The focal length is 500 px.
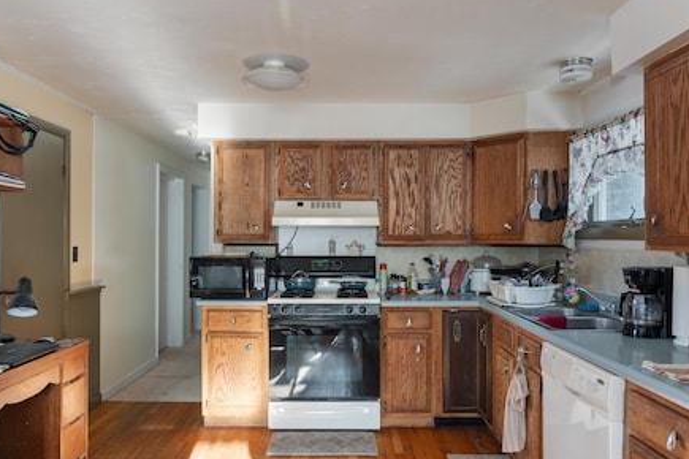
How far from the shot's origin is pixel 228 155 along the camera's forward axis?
12.5 feet

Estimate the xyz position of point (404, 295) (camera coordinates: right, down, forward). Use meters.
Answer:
(0.46, 0.51, 3.79)

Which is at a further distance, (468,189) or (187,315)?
(187,315)

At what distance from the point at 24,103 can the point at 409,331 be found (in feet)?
9.55

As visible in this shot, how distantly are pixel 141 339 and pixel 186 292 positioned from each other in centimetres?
138

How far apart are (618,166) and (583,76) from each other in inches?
22.1

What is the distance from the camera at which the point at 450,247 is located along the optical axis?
4069 millimetres

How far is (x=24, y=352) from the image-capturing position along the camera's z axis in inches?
87.2

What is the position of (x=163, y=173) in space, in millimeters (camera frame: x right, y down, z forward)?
(-2004, -616, 5498)

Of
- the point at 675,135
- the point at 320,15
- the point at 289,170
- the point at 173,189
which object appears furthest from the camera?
the point at 173,189

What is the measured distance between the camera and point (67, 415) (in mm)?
2448

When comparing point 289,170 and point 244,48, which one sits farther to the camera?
point 289,170

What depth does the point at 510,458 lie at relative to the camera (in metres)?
2.96

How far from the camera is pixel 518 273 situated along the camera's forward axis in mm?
3848

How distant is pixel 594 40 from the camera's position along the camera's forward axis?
261 cm

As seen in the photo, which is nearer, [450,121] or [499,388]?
[499,388]

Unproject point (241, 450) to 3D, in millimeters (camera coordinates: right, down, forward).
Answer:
(-652, 1400, 3095)

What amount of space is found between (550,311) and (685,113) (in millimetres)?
1462

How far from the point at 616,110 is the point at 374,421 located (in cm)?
252

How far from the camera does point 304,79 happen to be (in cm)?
323

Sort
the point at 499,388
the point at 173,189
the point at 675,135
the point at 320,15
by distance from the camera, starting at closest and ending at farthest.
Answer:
the point at 675,135 → the point at 320,15 → the point at 499,388 → the point at 173,189

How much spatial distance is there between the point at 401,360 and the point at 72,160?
282 centimetres

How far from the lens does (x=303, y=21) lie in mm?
2356
